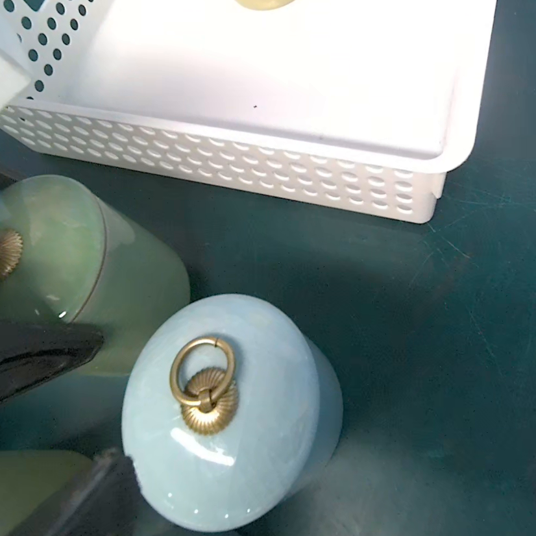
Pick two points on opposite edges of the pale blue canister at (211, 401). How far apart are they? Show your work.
Actual size ≈ 8.3 cm
Edges: (153, 336), (293, 493)
Size in the image = √((293 − 153)² + (493 − 336)²) = 210 px
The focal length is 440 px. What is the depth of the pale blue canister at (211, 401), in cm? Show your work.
Depth = focal length × actual size / size in the image = 440 × 8.3 / 210 = 17.4 cm
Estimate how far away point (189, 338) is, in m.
0.181
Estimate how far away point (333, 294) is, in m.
0.273
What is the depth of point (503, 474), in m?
0.226
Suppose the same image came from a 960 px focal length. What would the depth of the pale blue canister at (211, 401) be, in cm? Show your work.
Depth = focal length × actual size / size in the image = 960 × 8.3 / 210 = 37.9 cm
